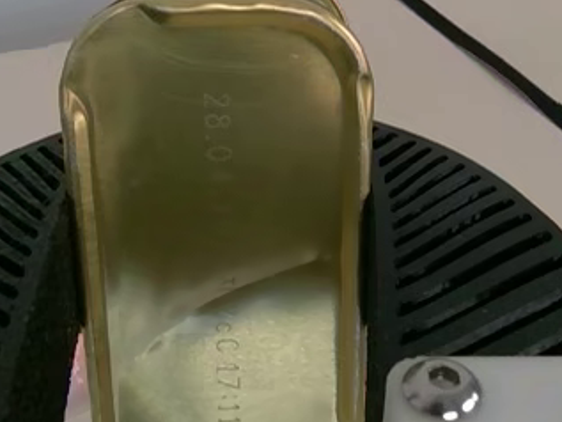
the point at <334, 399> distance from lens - 12.0 centimeters
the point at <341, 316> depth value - 11.6 centimeters
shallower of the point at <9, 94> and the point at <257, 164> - the point at <257, 164>
